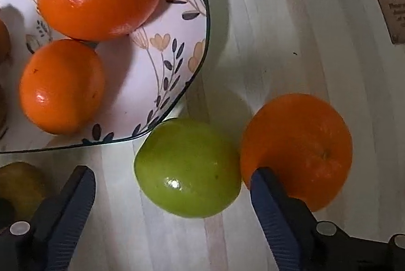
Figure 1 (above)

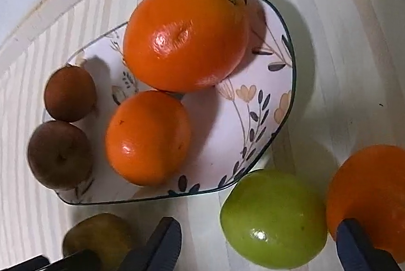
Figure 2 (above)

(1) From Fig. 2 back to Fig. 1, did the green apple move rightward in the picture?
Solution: No
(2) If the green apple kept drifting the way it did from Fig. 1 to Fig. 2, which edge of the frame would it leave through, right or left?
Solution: Right
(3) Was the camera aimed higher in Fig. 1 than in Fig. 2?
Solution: No
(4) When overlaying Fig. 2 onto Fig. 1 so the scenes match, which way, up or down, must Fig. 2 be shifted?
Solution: Up
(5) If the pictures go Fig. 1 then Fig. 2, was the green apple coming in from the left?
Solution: Yes
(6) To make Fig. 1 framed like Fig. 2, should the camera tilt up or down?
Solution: Up
